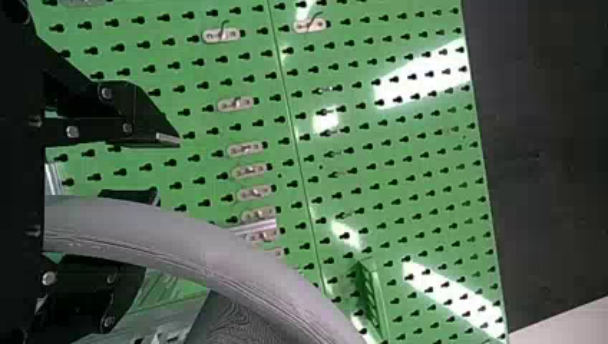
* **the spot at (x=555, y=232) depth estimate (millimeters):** 1100
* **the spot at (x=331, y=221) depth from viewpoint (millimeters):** 740
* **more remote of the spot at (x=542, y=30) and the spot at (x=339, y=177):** spot at (x=542, y=30)
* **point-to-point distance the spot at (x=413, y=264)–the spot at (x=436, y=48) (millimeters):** 561
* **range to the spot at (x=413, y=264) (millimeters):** 790
